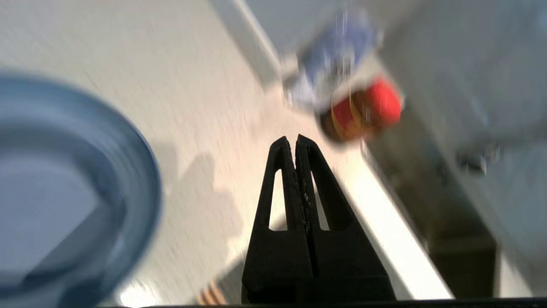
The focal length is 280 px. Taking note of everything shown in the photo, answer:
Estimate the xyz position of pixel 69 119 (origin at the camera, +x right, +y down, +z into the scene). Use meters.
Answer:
(-0.182, -0.035, 0.246)

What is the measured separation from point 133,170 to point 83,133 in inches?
2.12

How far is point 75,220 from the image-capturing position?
0.23m

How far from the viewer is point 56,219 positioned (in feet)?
0.74

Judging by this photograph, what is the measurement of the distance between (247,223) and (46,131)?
214 millimetres

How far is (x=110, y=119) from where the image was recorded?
0.26 meters

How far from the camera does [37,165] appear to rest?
23.0cm

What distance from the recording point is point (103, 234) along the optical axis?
239mm

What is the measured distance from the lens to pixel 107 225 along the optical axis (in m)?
0.24

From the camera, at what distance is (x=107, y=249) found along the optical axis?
9.21 inches

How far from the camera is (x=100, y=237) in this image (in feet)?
0.78

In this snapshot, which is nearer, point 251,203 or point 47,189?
point 47,189

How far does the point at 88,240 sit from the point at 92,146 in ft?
0.28

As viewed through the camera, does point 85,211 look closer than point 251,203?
Yes

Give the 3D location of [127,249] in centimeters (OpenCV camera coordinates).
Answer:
(-12.4, 7.9, 23.6)
